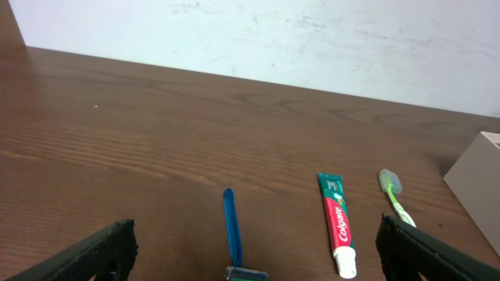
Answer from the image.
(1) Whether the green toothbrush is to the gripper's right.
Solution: yes
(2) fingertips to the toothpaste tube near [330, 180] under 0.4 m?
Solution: yes
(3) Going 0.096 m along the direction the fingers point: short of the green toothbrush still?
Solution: yes
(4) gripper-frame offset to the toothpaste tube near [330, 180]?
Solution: 0.106 m right; 0.125 m down; 0.212 m forward
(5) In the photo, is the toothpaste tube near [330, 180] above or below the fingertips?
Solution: above
